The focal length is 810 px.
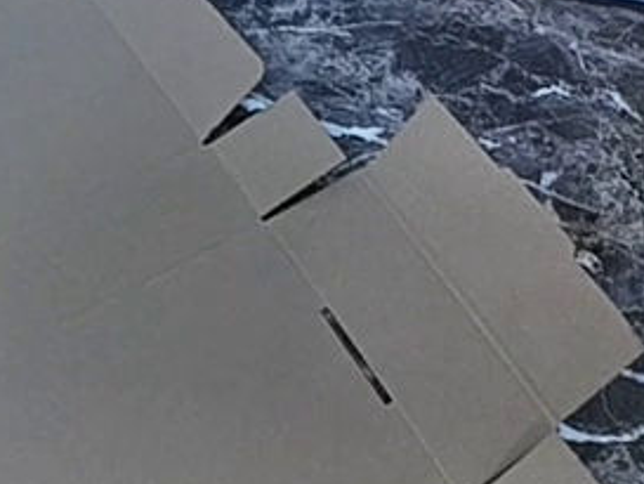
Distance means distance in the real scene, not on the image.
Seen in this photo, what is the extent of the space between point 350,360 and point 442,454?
66mm

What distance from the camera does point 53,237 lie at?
0.421m

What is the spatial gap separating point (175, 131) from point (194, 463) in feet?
0.648

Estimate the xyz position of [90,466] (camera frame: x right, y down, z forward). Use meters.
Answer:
(-0.106, 0.107, 0.361)

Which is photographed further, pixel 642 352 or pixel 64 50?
pixel 64 50

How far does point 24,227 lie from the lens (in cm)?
42.2

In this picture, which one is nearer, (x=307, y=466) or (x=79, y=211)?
(x=307, y=466)

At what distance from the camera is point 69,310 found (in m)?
0.400

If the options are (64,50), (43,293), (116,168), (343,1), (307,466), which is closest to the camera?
(307,466)

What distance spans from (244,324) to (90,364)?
8.0 cm

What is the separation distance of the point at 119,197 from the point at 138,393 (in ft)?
0.380

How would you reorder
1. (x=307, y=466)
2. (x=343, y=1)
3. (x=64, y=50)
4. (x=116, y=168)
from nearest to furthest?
(x=307, y=466) → (x=116, y=168) → (x=64, y=50) → (x=343, y=1)

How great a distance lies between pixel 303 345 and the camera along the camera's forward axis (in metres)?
0.404

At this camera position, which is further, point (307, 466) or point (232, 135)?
point (232, 135)

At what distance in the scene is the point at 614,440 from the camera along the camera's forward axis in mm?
396

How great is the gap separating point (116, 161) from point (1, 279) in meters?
0.097

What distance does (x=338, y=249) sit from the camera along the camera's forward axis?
17.13 inches

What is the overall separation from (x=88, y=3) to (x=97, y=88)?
8.0 centimetres

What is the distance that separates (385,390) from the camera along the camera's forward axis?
397mm

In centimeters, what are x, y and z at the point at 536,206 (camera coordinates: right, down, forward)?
(11.3, -1.8, 41.4)

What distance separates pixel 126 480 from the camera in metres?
0.359

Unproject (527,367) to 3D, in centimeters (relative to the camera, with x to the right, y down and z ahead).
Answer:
(10.7, 6.3, 40.7)

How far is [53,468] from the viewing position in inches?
14.07
